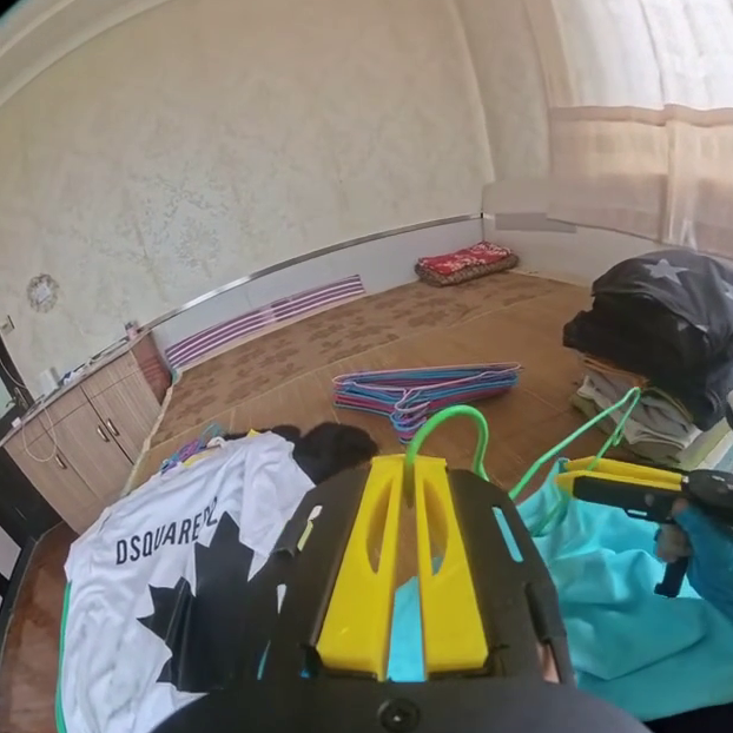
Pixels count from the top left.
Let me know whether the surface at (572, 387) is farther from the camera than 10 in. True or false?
true
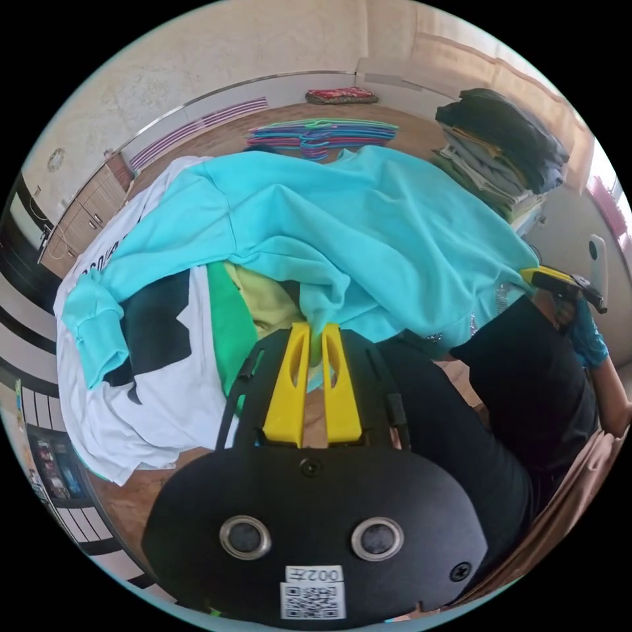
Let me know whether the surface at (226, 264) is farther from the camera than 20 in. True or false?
false
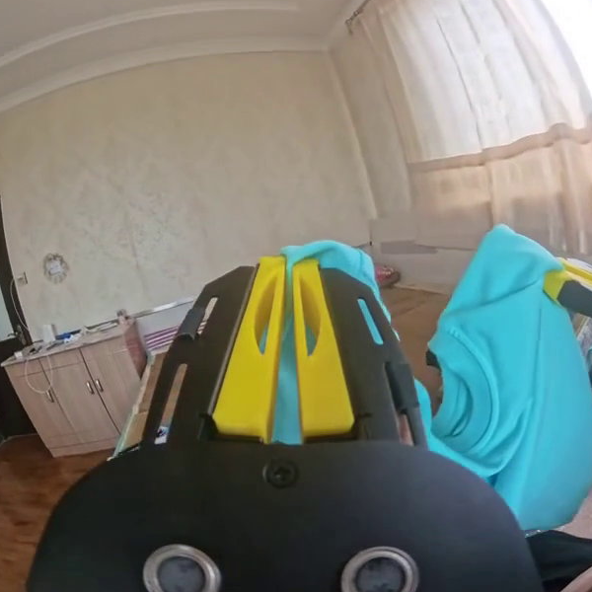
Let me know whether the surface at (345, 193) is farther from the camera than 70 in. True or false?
true
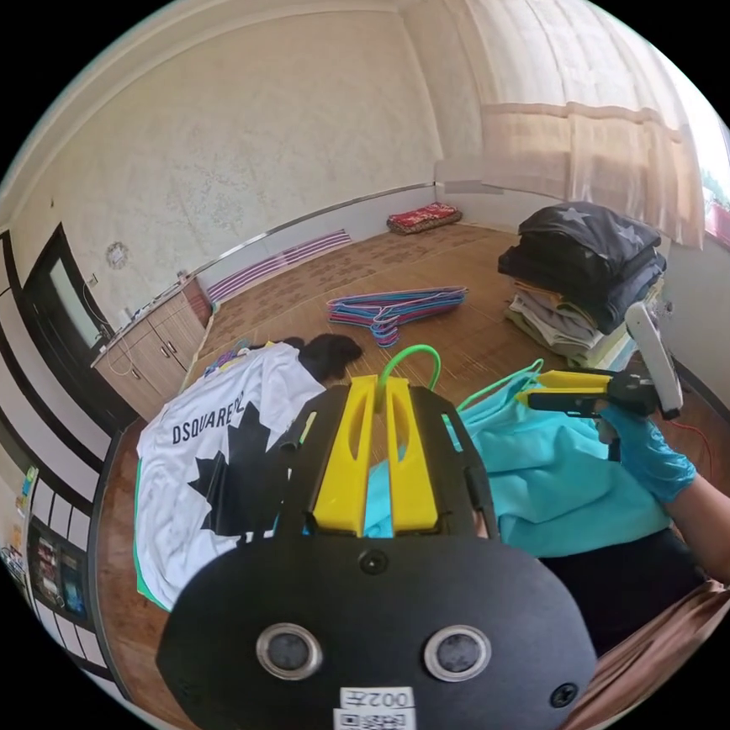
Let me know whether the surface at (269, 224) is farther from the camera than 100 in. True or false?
false
